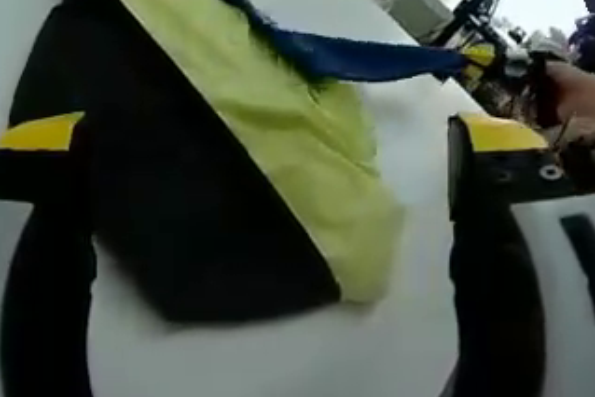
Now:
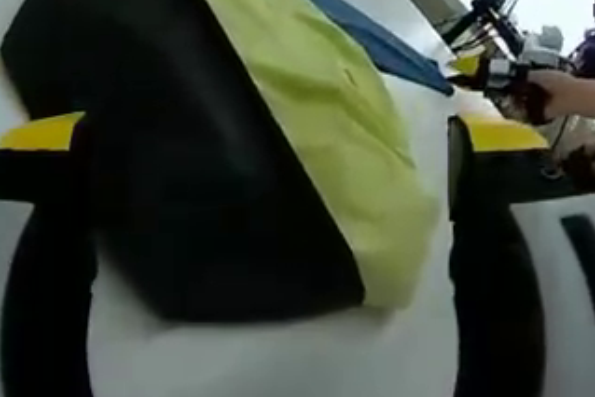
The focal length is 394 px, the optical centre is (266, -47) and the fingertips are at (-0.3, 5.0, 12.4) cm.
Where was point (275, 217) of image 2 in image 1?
[247, 229]
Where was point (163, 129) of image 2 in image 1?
[143, 163]
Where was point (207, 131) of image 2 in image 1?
[181, 162]
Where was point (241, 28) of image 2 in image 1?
[203, 67]
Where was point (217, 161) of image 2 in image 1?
[191, 186]
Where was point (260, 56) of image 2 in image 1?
[223, 92]
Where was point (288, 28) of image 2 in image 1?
[252, 63]
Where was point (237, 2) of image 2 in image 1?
[200, 43]
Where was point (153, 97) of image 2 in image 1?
[132, 138]
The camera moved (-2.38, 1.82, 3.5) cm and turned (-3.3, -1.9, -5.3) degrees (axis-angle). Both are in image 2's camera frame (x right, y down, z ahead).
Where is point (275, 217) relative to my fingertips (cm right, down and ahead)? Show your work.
Match in image 1: (247, 229)
Lens distortion: too large to triangulate
Depth by eye ≈ 15.9 cm
Right of the camera ≈ 0.4 cm
Down from the camera ≈ 12.7 cm
From the fingertips = (right, down, depth) - fingertips = (0.4, 12.7, 15.9) - (-0.3, 5.0, 12.4) = (0.7, 7.7, 3.5) cm
Between the fingers? no
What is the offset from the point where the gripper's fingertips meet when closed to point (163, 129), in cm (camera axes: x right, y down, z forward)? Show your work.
Match in image 1: (143, 163)
Lens distortion: too large to triangulate
Depth by eye ≈ 16.5 cm
Right of the camera ≈ -4.8 cm
Down from the camera ≈ 8.2 cm
From the fingertips = (right, down, depth) - fingertips = (-4.8, 8.2, 16.5) - (-0.3, 5.0, 12.4) = (-4.5, 3.2, 4.1) cm
Between the fingers? no
